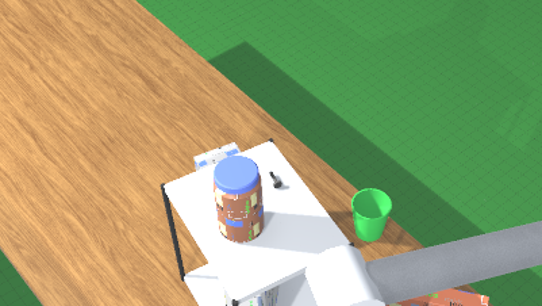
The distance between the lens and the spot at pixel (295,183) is 1.25 m.
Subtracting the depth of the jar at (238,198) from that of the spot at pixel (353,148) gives 1.46 m.
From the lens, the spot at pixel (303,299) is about 1.40 m away.
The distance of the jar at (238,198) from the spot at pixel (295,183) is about 0.18 m.
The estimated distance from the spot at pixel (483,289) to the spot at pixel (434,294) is 0.88 m.
